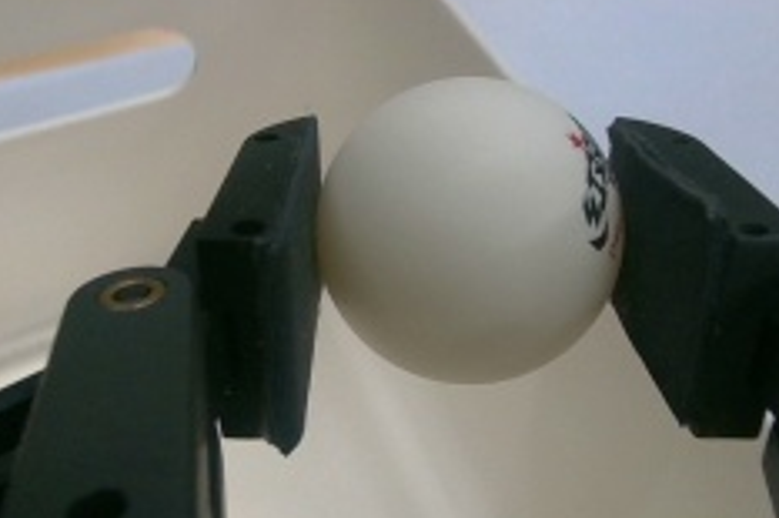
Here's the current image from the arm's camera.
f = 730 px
Q: Estimate the cream ping-pong ball's real width, not how big it looks in the image.
A: Maybe 41 mm.
Q: Need depth of the cream ping-pong ball from the camera.
A: Maybe 91 mm.
